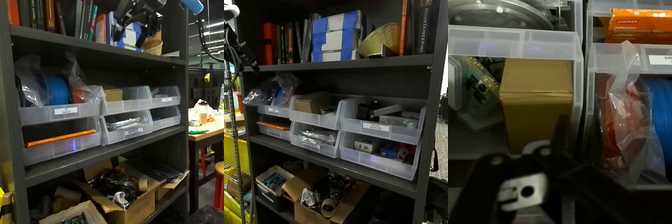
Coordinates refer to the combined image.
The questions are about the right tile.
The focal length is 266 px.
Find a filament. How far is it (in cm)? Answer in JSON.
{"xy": [670, 122], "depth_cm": 42.0}
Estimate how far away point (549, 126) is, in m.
0.411
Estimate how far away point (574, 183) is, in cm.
8.8
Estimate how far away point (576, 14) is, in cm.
42.9
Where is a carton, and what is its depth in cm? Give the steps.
Pixel: (537, 88)
Endpoints: (502, 105), (572, 105)
Apparent size = 572 − 502 = 70 px
Physical size ≈ 9.6 cm
Depth = focal length × physical size ÷ apparent size = 266 × 9.6 ÷ 70 = 36.5 cm
